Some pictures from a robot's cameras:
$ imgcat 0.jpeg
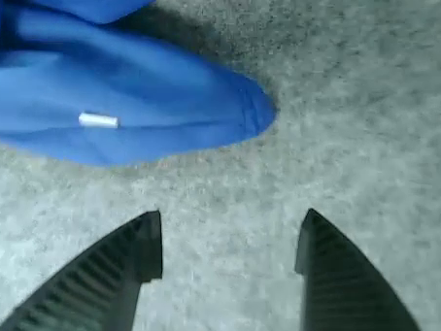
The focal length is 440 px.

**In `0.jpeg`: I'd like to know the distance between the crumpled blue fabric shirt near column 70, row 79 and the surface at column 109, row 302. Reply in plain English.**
81 mm

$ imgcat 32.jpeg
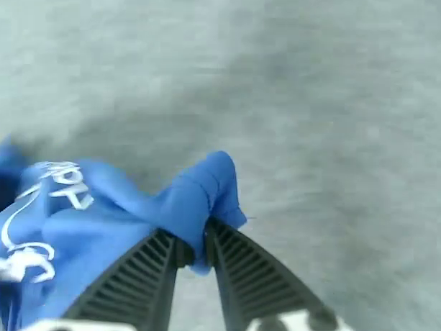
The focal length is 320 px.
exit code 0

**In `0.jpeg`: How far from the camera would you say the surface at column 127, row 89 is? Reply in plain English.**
Depth: 152 mm.

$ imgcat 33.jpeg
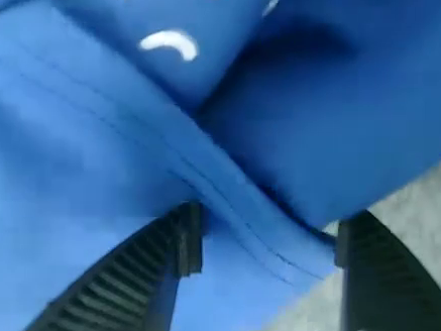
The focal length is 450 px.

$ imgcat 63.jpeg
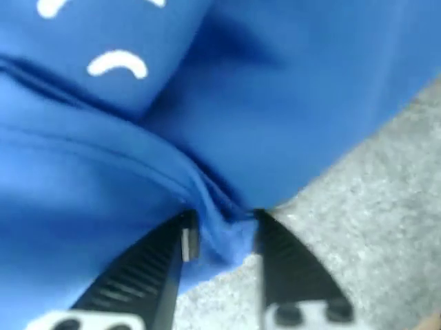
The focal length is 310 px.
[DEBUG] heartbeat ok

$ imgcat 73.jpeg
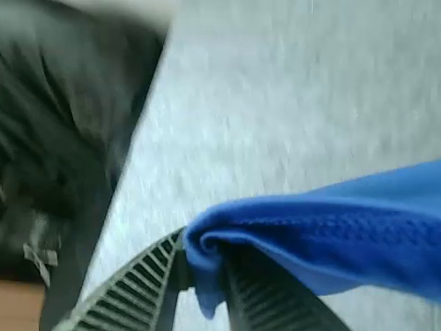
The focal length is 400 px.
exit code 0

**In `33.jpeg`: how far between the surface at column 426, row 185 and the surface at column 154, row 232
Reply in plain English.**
The distance is about 86 mm.

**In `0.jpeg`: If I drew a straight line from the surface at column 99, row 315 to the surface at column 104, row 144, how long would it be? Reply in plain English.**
approx 98 mm

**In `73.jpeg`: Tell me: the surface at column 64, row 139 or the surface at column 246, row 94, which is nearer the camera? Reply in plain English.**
The surface at column 246, row 94 sits closer.

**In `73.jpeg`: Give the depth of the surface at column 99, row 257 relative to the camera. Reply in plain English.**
Roughly 502 mm from the viewpoint.

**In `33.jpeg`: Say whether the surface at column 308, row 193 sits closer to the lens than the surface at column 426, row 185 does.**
Yes

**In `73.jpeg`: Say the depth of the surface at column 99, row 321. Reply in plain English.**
The depth is 89 mm.

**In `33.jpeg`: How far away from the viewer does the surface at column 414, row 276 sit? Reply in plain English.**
Its depth is about 98 mm.

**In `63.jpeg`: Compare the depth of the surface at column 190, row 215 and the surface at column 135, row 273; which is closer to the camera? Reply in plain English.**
The surface at column 135, row 273, I think.

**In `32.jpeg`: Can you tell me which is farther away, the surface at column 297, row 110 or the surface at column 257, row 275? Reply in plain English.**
The more distant is the surface at column 297, row 110.

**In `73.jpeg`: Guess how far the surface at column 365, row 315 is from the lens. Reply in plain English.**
318 mm or so.

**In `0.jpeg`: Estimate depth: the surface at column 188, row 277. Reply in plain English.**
Depth: 216 mm.

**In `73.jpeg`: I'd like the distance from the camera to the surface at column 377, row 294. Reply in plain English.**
Somewhere near 318 mm.

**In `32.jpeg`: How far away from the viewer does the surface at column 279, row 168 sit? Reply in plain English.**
I'd say 270 mm.

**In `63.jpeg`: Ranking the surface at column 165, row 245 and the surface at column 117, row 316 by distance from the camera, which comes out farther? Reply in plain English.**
The surface at column 165, row 245 is farther.

